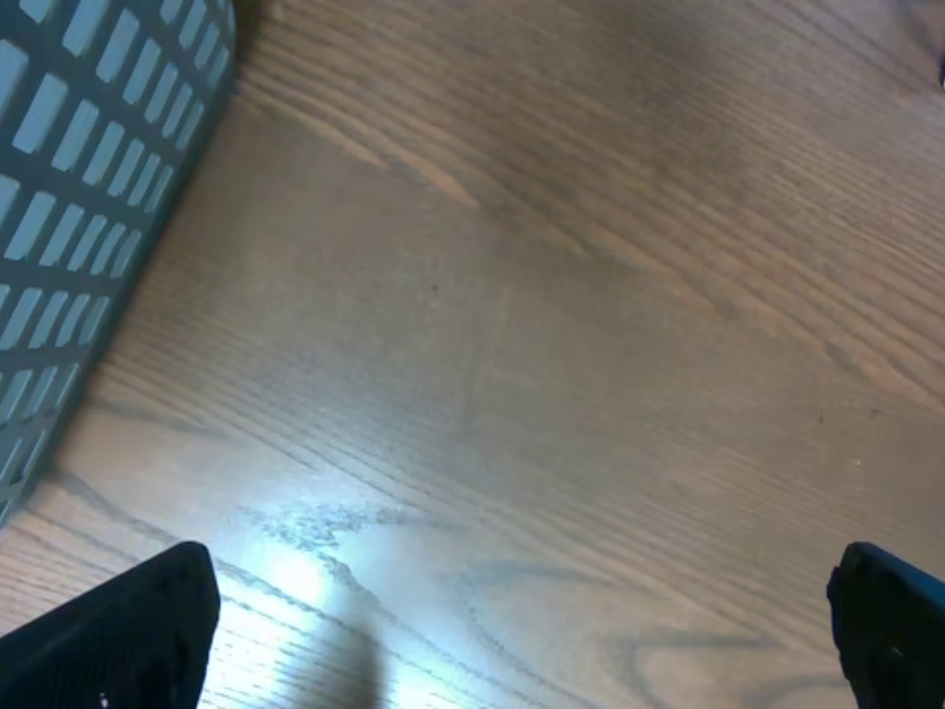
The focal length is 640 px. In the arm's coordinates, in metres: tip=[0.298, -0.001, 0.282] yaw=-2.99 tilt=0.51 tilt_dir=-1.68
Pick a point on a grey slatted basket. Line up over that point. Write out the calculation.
Grey slatted basket: at (56, 97)
Going straight down, the gripper lands at: (445, 428)
Offset right in the image ≈ -0.138 m
Offset up in the image ≈ 0.122 m
Image right, in the arm's axes = (cos(yaw), sin(yaw)) = (cos(-2.99), sin(-2.99)) = (-0.989, -0.151)
Image up, in the arm's axes = (-sin(yaw), cos(yaw)) = (0.151, -0.989)
Move = offset right * image right + offset up * image up = -0.138 * (-0.989, -0.151) + 0.122 * (0.151, -0.989) = (0.155, -0.100) m
Target = tip + move = (0.298, -0.001) + (0.155, -0.100) = (0.453, -0.101) m
Length of the move = sqrt(0.155^2 + (-0.100)^2) = 0.184 m
Lined up before moving (within 0.02 m)? 0.184 >= 0.02, so no
